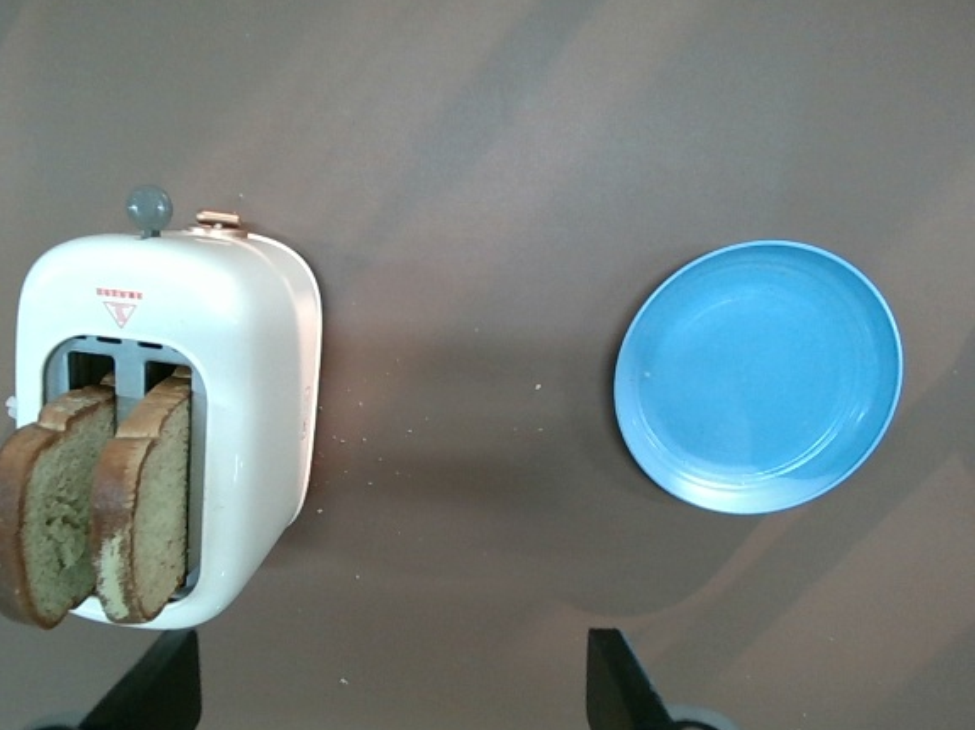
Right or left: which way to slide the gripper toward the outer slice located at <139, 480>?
Left.
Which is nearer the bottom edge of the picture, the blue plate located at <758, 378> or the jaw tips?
The jaw tips.
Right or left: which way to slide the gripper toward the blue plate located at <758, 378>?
Right.
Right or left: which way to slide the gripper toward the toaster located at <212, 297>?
Left.
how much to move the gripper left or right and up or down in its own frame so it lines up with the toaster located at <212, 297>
Left 4.1in and up 3.8in.
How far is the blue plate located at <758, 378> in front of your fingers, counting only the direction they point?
Around 12.8in.
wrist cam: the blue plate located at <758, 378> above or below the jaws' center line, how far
Up 1.8in.
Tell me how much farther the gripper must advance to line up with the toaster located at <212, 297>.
Around 7.0in.
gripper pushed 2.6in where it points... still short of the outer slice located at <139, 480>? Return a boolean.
True
